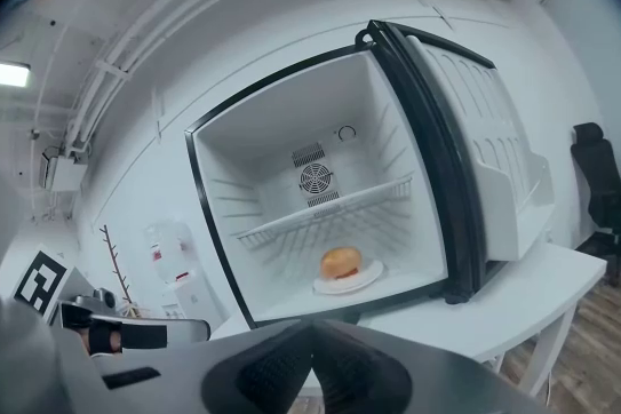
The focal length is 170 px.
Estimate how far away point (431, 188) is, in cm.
23.1
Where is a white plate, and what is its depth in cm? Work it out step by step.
Pixel: (371, 277)
Edges: (314, 292), (384, 269)
Apparent size = sqrt((384 - 314)**2 + (292 - 269)**2) = 74 px
Physical size ~ 15.2 cm
Distance from the camera = focal length * physical size / apparent size = 170 * 15.2 / 74 = 34.9 cm
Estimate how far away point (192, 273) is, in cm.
110.8
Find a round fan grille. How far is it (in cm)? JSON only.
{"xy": [315, 180], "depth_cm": 45.9}
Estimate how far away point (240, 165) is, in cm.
43.9
